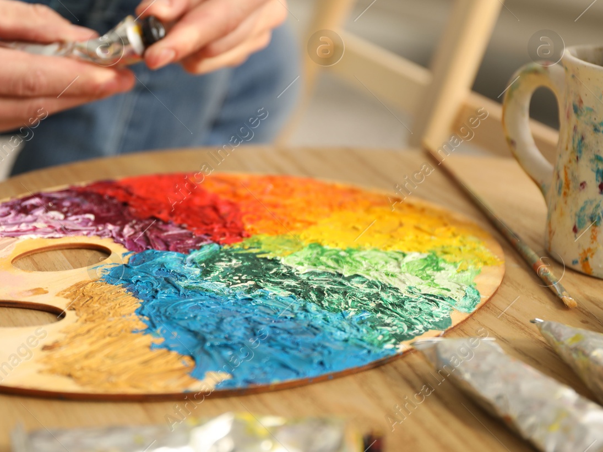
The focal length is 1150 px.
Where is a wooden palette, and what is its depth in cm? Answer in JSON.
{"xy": [191, 287], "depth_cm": 49.3}
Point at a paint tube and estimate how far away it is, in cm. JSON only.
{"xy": [104, 45], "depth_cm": 59.4}
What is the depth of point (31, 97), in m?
0.61
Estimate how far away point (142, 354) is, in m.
0.45
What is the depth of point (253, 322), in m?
0.47
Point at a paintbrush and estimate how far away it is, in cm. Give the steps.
Location: (509, 236)
Edges: (425, 146), (575, 306)
Size in pixels = sqrt((575 - 425)^2 + (306 - 146)^2) = 219 px
True size ≈ 10.4 cm
Depth = focal length * true size / size in pixels = 1150 * 10.4 / 219 = 54.6 cm
